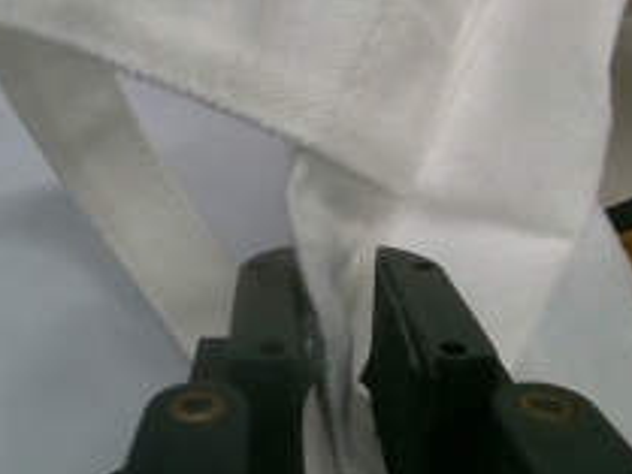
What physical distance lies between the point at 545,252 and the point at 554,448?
0.254 ft

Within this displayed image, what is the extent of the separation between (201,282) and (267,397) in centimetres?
9.6

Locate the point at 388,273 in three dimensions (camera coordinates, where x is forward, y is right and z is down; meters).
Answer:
(0.098, 0.010, 0.005)

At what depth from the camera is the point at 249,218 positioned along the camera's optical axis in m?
0.195

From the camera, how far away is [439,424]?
77 mm

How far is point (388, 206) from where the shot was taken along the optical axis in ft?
0.390

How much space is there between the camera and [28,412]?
15.7 centimetres

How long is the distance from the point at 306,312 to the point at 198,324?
7.8 cm

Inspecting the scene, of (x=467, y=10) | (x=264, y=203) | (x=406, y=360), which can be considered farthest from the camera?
(x=264, y=203)

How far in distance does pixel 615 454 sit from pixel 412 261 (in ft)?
0.146

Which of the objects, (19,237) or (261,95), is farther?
(19,237)

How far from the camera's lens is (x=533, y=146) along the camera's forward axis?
128 mm

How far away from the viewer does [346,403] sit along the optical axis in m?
0.099

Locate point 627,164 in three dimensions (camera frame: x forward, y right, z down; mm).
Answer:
(207, 94, -22)

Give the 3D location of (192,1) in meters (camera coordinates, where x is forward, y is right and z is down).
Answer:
(0.085, -0.016, -0.031)

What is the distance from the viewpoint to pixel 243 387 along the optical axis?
7.8 centimetres

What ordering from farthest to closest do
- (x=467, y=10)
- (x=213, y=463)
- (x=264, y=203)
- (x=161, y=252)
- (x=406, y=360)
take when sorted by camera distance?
1. (x=264, y=203)
2. (x=161, y=252)
3. (x=467, y=10)
4. (x=406, y=360)
5. (x=213, y=463)

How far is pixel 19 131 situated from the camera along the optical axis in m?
0.178

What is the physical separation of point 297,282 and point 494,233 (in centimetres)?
4.9

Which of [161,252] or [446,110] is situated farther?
[161,252]

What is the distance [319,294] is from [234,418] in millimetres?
31

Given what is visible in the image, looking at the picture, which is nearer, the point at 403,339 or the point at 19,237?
the point at 403,339

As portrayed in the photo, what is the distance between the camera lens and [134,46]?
0.083 m
